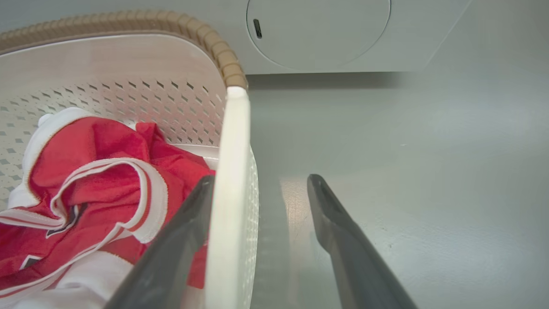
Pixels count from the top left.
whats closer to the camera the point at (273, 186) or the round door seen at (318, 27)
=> round door seen at (318, 27)
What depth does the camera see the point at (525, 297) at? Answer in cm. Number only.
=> 17.5
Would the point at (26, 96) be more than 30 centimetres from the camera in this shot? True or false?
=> False.
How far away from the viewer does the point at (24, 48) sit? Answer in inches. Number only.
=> 6.4
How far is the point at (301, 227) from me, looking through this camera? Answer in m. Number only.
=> 0.222
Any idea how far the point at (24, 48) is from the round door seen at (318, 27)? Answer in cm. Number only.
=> 22.3
